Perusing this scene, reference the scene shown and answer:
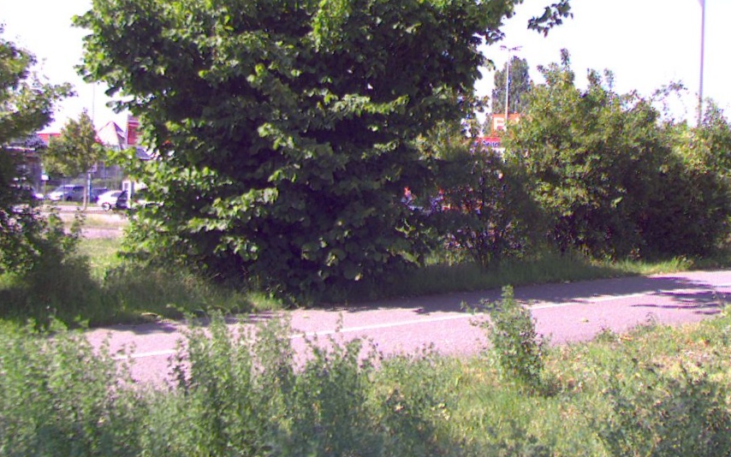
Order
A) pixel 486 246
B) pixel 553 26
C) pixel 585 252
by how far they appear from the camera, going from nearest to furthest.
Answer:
pixel 553 26, pixel 486 246, pixel 585 252

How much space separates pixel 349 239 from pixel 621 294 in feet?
13.4

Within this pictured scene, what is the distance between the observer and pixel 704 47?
185ft

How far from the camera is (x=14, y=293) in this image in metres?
9.64

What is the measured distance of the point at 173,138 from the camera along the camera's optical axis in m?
10.7

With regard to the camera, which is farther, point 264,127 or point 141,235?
point 141,235

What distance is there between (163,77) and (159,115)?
0.68 metres

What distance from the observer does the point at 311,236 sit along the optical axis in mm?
11091

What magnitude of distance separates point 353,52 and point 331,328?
151 inches

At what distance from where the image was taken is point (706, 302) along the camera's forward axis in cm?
1137

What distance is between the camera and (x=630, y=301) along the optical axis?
1147 centimetres

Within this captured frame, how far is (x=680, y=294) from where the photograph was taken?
40.4 feet

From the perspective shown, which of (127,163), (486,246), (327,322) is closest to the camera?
(327,322)

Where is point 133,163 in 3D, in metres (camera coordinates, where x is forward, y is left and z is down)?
(11.80, 3.23, -0.86)

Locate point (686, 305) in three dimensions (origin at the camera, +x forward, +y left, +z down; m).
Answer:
(11.09, -4.17, 0.96)

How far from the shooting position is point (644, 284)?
44.7 feet

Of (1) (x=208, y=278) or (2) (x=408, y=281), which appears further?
(2) (x=408, y=281)

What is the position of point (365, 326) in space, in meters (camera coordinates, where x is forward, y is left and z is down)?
(9.16, 0.00, 1.01)

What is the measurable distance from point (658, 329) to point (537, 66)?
11706 millimetres

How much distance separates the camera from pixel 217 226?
10.5m

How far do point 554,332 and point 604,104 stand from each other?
376 inches

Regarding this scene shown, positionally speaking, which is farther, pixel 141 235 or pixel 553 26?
pixel 141 235

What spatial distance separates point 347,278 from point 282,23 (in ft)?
12.0
